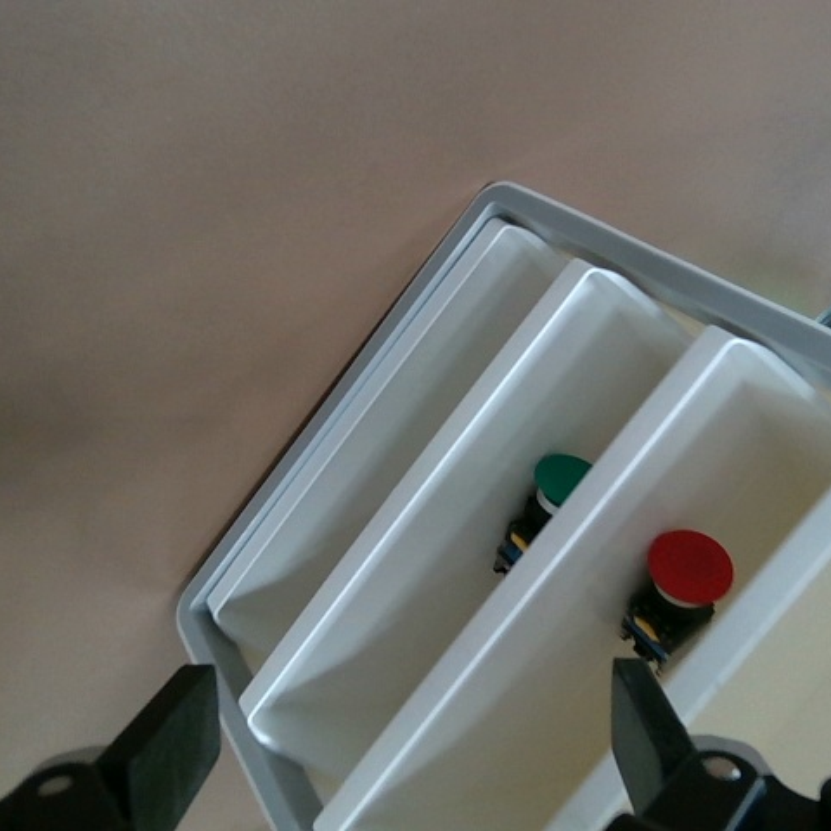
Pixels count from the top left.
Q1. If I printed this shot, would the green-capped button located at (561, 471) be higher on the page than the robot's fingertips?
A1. yes

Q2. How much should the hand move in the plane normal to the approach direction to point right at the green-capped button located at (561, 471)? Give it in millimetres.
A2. 59 mm right; 24 mm up

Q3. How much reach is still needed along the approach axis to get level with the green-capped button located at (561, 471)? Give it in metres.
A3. 0.165 m

